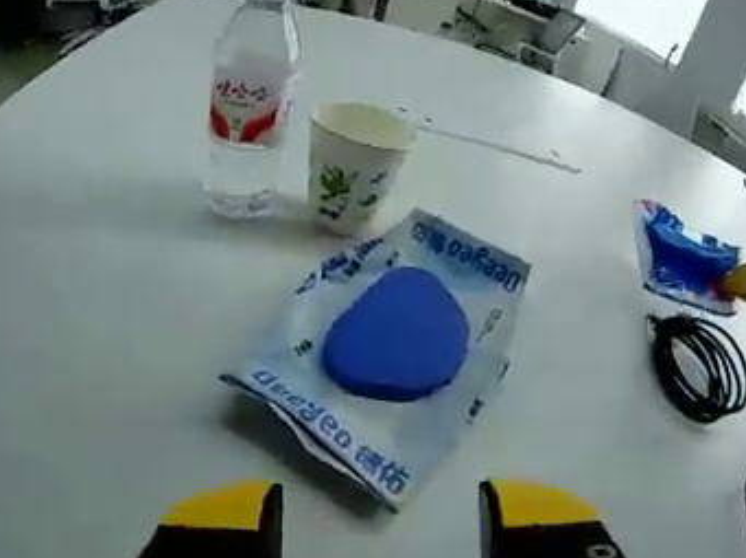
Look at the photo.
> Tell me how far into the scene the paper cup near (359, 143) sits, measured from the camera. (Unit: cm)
Depth: 28.0 centimeters.
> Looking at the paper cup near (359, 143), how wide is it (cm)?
Maybe 5.9 centimeters.
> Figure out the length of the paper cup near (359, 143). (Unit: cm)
About 9.2 centimeters.
